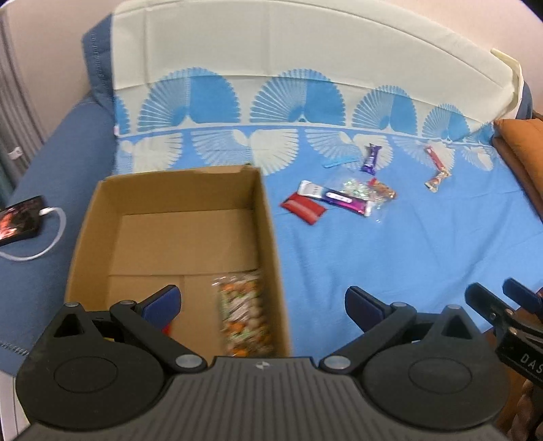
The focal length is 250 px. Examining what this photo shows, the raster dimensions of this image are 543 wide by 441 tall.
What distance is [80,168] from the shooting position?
0.404m

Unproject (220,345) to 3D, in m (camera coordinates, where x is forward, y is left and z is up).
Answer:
(0.330, 0.064, -0.170)

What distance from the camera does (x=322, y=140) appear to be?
0.654 meters

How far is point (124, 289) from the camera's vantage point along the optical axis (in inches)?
14.41

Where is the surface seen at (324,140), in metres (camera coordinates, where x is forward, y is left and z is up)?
(0.654, -0.164, 0.237)

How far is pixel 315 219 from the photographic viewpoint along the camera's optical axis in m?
0.502

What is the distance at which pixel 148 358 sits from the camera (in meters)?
0.057

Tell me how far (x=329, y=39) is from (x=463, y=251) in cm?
63.9

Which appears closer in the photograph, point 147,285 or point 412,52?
point 147,285

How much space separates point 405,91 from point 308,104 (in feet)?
1.141

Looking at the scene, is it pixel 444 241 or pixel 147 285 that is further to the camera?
pixel 444 241

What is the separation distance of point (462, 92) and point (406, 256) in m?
0.755

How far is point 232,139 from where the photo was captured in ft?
2.015

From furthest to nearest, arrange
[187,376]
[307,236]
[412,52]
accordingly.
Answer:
[412,52], [307,236], [187,376]

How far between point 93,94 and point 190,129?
307 millimetres

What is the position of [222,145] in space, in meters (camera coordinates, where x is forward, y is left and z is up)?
(0.607, 0.105, 0.205)

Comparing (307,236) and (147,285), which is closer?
(147,285)

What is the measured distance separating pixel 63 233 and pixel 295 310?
0.404 meters

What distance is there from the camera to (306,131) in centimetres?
65.6

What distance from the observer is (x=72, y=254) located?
32.7 centimetres

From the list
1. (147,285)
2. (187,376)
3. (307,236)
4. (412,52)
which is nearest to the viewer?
(187,376)

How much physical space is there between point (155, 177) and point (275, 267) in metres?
0.254

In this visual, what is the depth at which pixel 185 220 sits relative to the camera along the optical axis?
0.458 m
